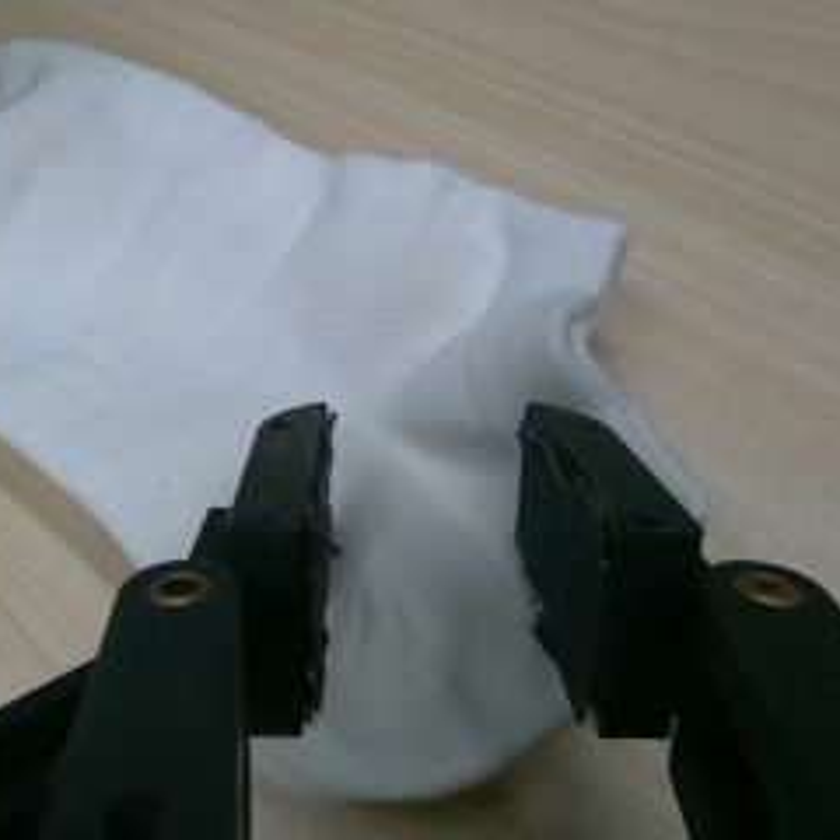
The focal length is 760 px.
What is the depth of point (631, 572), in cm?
6.8
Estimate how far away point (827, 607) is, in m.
0.064
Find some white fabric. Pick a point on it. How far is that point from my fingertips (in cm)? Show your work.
Where the fingertips would meet: pixel (419, 463), depth ≈ 11.2 cm
White fabric: pixel (162, 274), depth ≈ 13.4 cm
Forward = object depth − fingertip depth = 13.4 − 11.2 = 2.2 cm
Right of the fingertips ≈ -4.4 cm
Down from the fingertips ≈ -3.2 cm
Straight-line distance = √(forward² + right² + down²) = √(2.2² + (-4.4)² + (-3.2)²) = 5.9 cm
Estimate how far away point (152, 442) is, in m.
0.110
